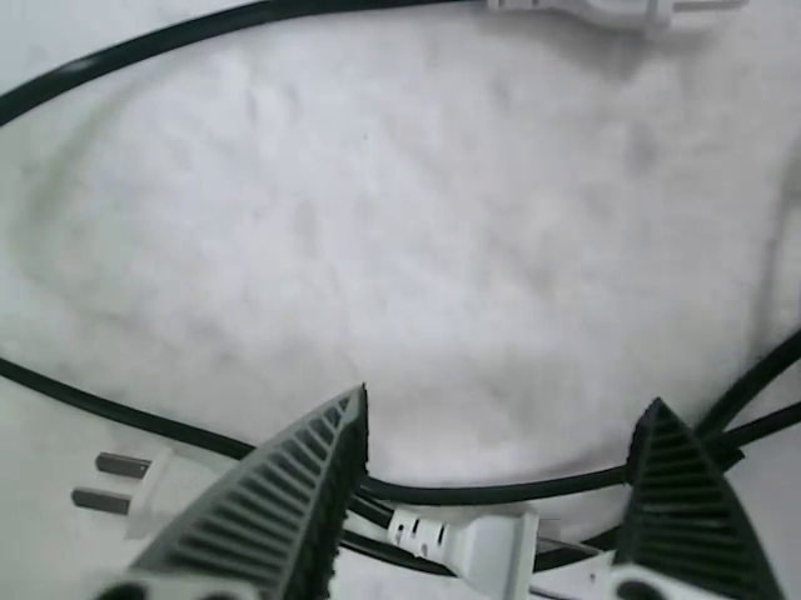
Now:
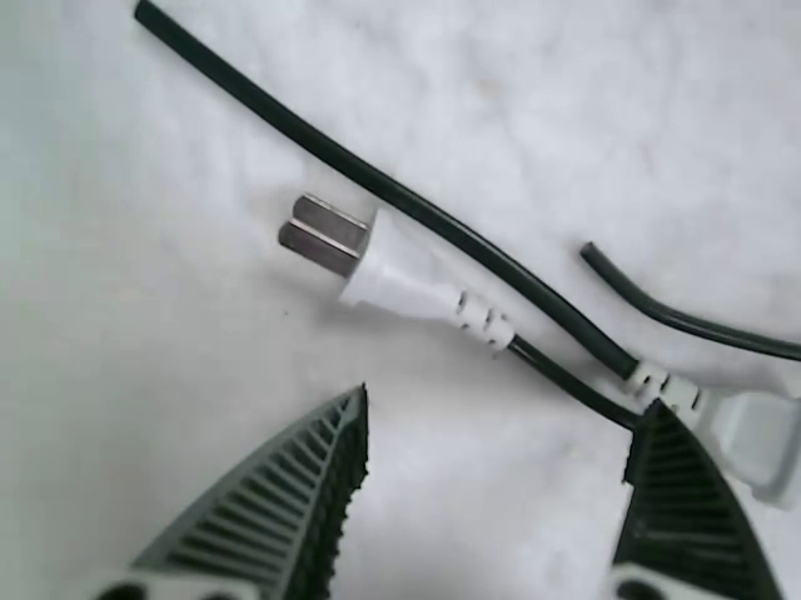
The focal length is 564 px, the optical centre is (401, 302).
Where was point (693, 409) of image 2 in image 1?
[439, 544]
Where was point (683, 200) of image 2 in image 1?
[384, 381]
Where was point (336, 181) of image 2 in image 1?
[134, 430]
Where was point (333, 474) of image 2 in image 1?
on the gripper
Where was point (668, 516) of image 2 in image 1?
on the gripper
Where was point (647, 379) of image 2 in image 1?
[401, 527]
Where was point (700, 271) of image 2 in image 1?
[418, 429]
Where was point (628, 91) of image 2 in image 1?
[315, 317]
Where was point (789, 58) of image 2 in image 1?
[415, 265]
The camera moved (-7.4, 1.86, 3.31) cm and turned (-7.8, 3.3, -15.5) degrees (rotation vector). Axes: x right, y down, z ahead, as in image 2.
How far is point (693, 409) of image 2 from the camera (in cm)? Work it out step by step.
Same point in image 1: (439, 544)
Lens distortion: small
Without the rotation = (439, 544) rotated by (7.8, -3.3, 15.5) degrees = (353, 456)
Parallax in x = 353 - 693 = -340 px
Pixels from centre = 353 - 401 = -48 px
Depth = (focal length * move right - pixels from centre * move ahead) / parallax = (564 * (-7.4) - (-48) * 3.31) / (-340) = (-4173.6 - (-158.88)) / (-340) = -4014.72 / (-340) = 11.8 cm
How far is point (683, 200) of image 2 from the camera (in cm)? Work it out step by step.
Same point in image 1: (384, 381)
Lens distortion: small
Without the rotation = (384, 381) rotated by (7.8, -3.3, 15.5) degrees = (342, 293)
Parallax in x = 342 - 683 = -341 px
Pixels from centre = 342 - 401 = -59 px
Depth = (focal length * move right - pixels from centre * move ahead) / parallax = (564 * (-7.4) - (-59) * 3.31) / (-341) = (-4173.6 - (-195.29)) / (-341) = -3978.31 / (-341) = 11.7 cm
